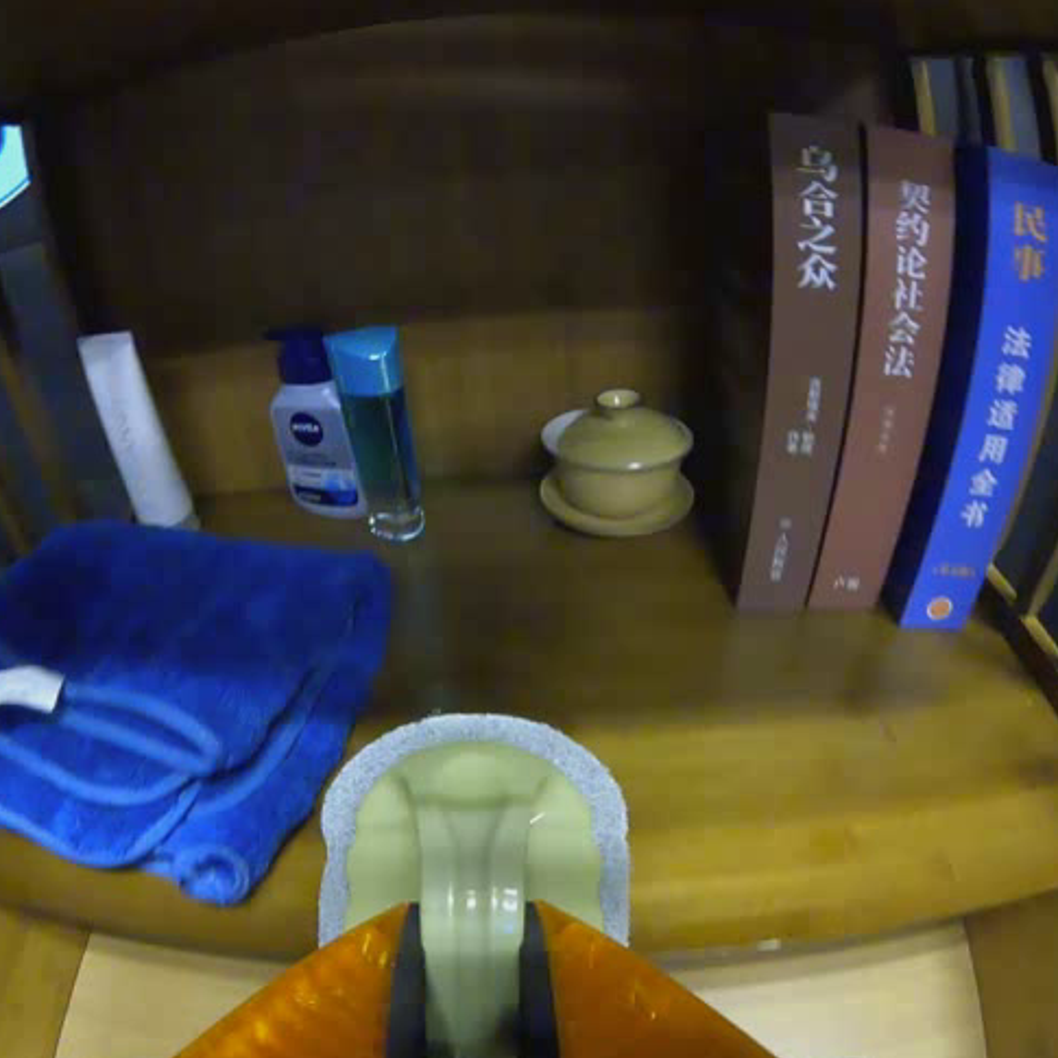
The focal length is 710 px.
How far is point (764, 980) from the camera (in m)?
0.28
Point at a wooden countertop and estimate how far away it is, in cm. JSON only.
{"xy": [808, 777], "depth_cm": 25.3}
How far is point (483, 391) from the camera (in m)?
0.43
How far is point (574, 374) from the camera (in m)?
0.41
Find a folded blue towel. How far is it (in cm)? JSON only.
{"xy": [166, 679], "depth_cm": 24.2}
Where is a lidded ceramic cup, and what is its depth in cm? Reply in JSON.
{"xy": [620, 463], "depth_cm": 35.1}
